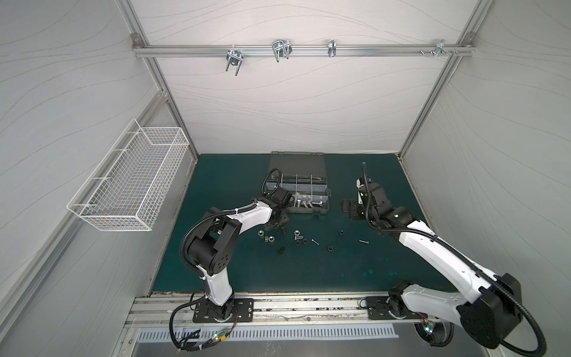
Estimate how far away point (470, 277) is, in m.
0.43
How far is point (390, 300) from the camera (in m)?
0.68
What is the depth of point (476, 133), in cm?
79.3
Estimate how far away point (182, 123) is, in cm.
108.6
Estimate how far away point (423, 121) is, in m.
1.08
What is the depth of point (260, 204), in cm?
66.6
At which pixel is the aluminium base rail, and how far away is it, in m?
(341, 311), 0.766 m
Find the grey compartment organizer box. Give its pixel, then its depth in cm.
(305, 174), 109.9 cm
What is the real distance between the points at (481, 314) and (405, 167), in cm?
95.8
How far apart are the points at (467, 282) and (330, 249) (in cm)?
50.5
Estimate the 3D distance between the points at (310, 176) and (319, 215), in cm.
20.1
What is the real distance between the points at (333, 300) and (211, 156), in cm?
94.9
